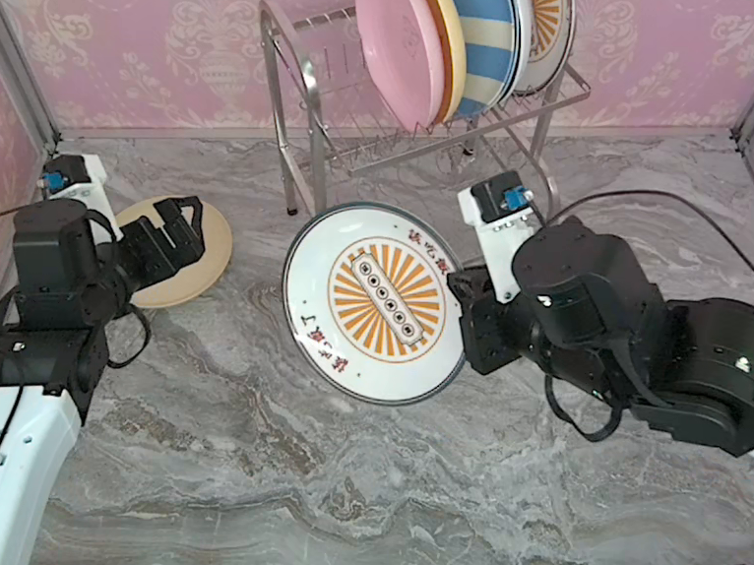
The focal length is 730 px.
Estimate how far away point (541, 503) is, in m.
0.85
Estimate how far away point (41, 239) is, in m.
0.56
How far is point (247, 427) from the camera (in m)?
0.92
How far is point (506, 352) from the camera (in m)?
0.57
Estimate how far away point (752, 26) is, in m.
1.11
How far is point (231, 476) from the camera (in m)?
0.88
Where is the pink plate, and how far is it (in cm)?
(390, 30), 87.5 cm
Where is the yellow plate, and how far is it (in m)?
(453, 34), 0.733 m
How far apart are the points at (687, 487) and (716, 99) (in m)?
0.66
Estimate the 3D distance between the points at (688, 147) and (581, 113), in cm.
18.3
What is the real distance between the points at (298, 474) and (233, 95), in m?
0.62
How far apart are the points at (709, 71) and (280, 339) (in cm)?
79.9
